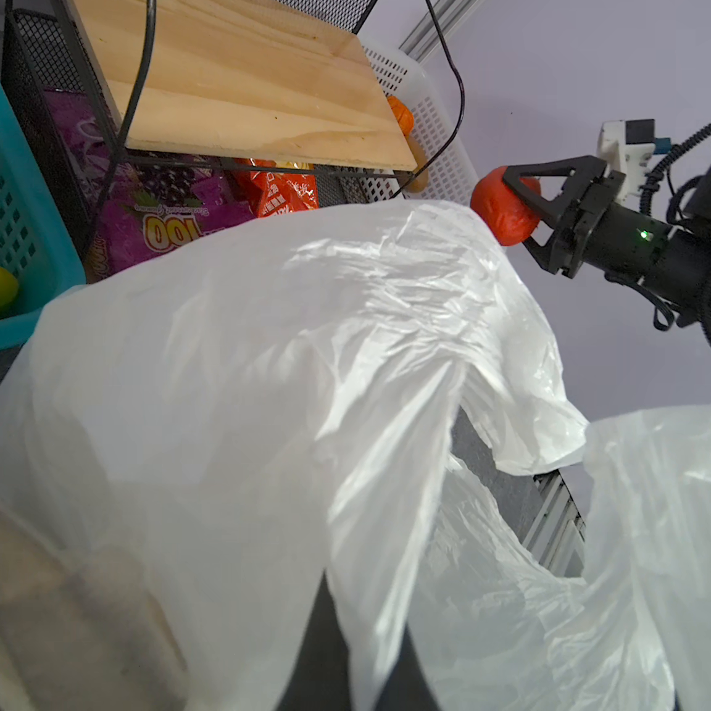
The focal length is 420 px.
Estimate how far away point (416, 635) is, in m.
0.21
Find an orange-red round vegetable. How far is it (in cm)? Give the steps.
Position in the image: (502, 218)
Endpoints: (482, 177), (523, 240)
Size in pixels = sqrt((523 - 482)**2 + (240 - 177)**2) = 75 px
Actual size ~ 7.4 cm
Distance = focal length * actual size / size in pixels = 420 * 7.4 / 75 = 41.4 cm
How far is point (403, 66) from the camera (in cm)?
69.9
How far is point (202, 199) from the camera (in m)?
0.36
